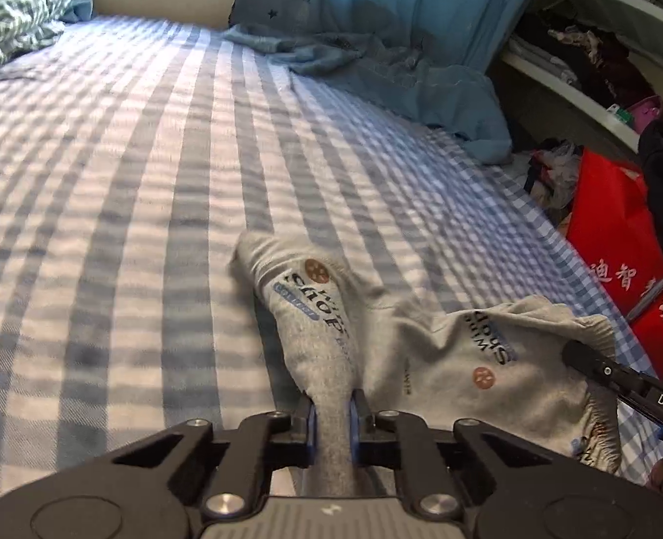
- farther from viewpoint point (417,66) vs the checked bed sheet @ (108,215): point (417,66)
- distance between the red bag @ (619,244) and point (400,98): 28.2 inches
